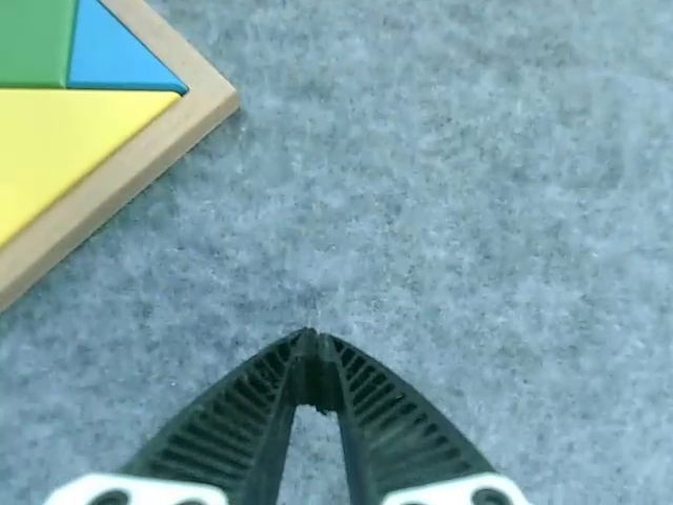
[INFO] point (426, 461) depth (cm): 8.2
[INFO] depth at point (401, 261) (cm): 14.4
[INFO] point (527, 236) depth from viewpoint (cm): 14.8
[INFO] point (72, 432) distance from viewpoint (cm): 12.9
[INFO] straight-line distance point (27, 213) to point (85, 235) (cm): 1.5
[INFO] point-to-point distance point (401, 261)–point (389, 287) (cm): 0.9
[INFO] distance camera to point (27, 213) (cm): 13.0
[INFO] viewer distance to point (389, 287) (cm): 14.3
